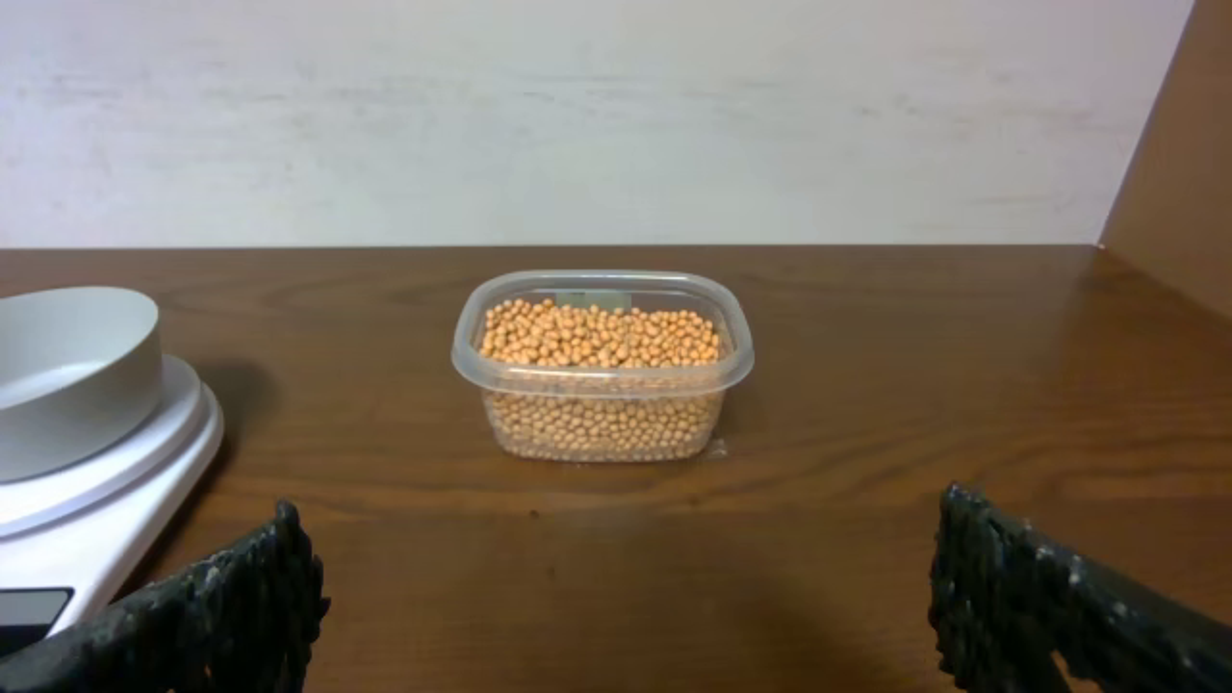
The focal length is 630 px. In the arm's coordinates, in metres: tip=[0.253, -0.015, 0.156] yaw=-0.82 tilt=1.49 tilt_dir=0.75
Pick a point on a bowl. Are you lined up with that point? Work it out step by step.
Bowl: at (79, 333)
Going straight down, the gripper lands: below the picture
Offset right in the picture ≈ -0.280 m
Offset up in the picture ≈ 0.216 m
Picture right, in the arm's axes = (cos(yaw), sin(yaw)) = (cos(-0.82), sin(-0.82)) = (0.682, -0.731)
Picture up, in the arm's axes = (-sin(yaw), cos(yaw)) = (0.731, 0.682)
Move = offset right × picture right + offset up × picture up = -0.280 × (0.682, -0.731) + 0.216 × (0.731, 0.682) = (-0.033, 0.352) m
Goal = tip + move = (0.253, -0.015) + (-0.033, 0.352) = (0.220, 0.337) m
Distance to move = √((-0.033)² + 0.352²) = 0.354 m
Lined up (within 0.02 m)? 0.354 ≥ 0.02, so no
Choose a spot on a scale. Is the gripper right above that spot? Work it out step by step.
Scale: at (83, 513)
Going straight down, the gripper lands: below the picture
Offset right in the picture ≈ -0.235 m
Offset up in the picture ≈ 0.135 m
Picture right, in the arm's axes = (cos(yaw), sin(yaw)) = (cos(-0.82), sin(-0.82)) = (0.682, -0.731)
Picture up, in the arm's axes = (-sin(yaw), cos(yaw)) = (0.731, 0.682)
Move = offset right × picture right + offset up × picture up = -0.235 × (0.682, -0.731) + 0.135 × (0.731, 0.682) = (-0.062, 0.264) m
Goal = tip + move = (0.253, -0.015) + (-0.062, 0.264) = (0.191, 0.249) m
Distance to move = √((-0.062)² + 0.264²) = 0.271 m
Lined up (within 0.02 m)? 0.271 ≥ 0.02, so no
